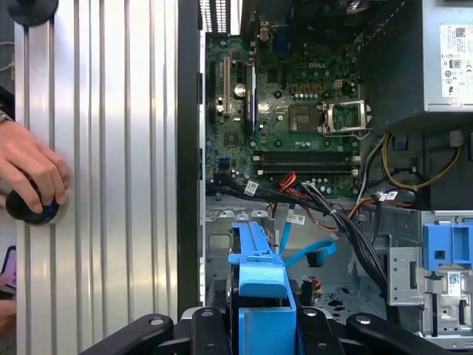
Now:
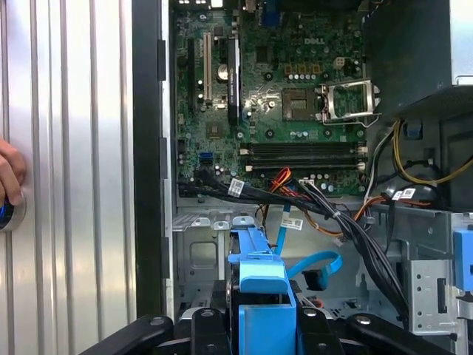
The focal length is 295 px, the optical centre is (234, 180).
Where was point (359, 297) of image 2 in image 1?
[352, 284]
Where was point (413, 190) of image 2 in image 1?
[395, 193]
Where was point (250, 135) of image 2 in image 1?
[262, 144]
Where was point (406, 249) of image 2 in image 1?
[389, 241]
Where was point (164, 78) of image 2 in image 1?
[201, 103]
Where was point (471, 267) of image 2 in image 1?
[435, 252]
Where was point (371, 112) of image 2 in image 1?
[364, 127]
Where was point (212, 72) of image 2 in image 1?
[230, 90]
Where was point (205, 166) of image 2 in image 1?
[222, 169]
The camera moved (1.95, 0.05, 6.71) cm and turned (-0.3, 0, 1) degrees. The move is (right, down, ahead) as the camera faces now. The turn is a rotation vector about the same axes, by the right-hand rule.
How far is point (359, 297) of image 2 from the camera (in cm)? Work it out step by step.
In image 1: (352, 284)
Lens distortion: small
Corrected for the turn = (352, 284) rotated by (0.3, 0, -1) degrees = (354, 280)
Shift in y = 280 - 297 = -17 px
Pixels from centre = 280 - 180 = 100 px
Depth = (focal length · move down - pixels from centre · move ahead) / shift = (295 · 0.05 - 100 · 6.71) / (-17) = (14.75 - 671) / (-17) = -656.25 / (-17) = 38.6 cm
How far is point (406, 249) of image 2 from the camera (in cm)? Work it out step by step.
In image 1: (389, 241)
Lens distortion: small
Corrected for the turn = (389, 241) rotated by (0.3, 0, -1) degrees = (390, 237)
Shift in x = 390 - 406 = -16 px
Pixels from centre = 390 - 234 = 156 px
Depth = (focal length · move right - pixels from centre · move ahead) / shift = (295 · 1.95 - 156 · 6.71) / (-16) = (575.25 - 1046.76) / (-16) = -471.51 / (-16) = 29.5 cm
